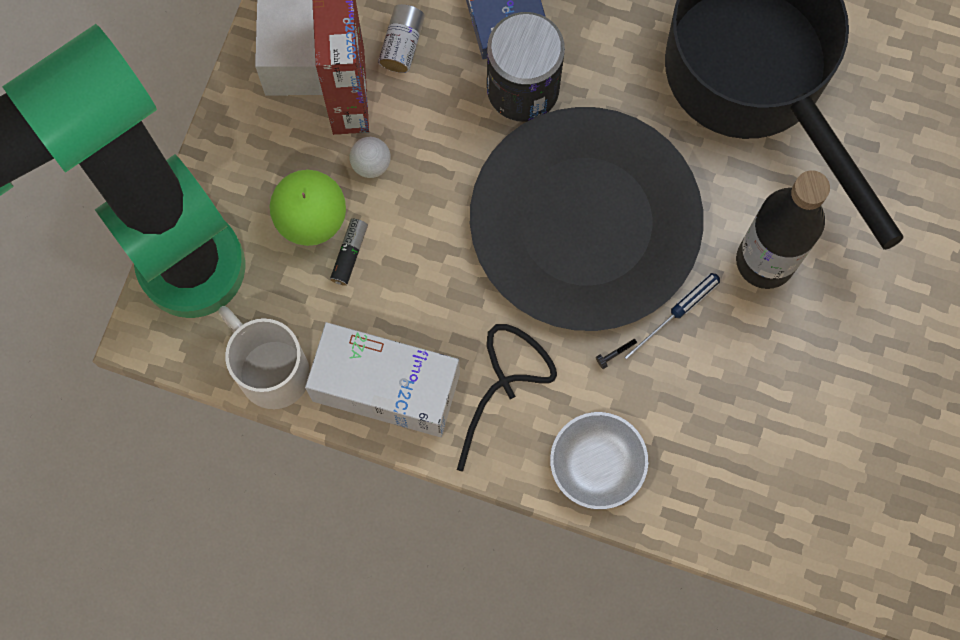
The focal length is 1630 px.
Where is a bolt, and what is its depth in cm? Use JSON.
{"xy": [613, 354], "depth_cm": 158.9}
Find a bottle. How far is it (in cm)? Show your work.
Location: (783, 232)
Endpoints: (759, 210), (813, 246)
Apparent size = sqrt((813 - 759)^2 + (246 - 210)^2) = 65 px
True size: about 5.9 cm
Distance from the camera = focal length * true size / apparent size = 1630 * 5.9 / 65 = 148.0 cm
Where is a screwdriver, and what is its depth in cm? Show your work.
Location: (686, 303)
Endpoints: (625, 358), (717, 275)
Apparent size = sqrt((717 - 625)^2 + (358 - 275)^2) = 124 px
True size: about 12.3 cm
Distance from the camera = focal length * true size / apparent size = 1630 * 12.3 / 124 = 161.7 cm
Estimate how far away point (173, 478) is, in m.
2.373
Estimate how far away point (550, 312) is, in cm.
159.4
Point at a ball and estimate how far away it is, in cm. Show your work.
Location: (370, 157)
Endpoints: (355, 143), (384, 171)
Apparent size = sqrt((384 - 355)^2 + (171 - 143)^2) = 40 px
True size: about 3.9 cm
Distance from the camera = focal length * true size / apparent size = 1630 * 3.9 / 40 = 158.9 cm
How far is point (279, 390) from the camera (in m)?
1.512
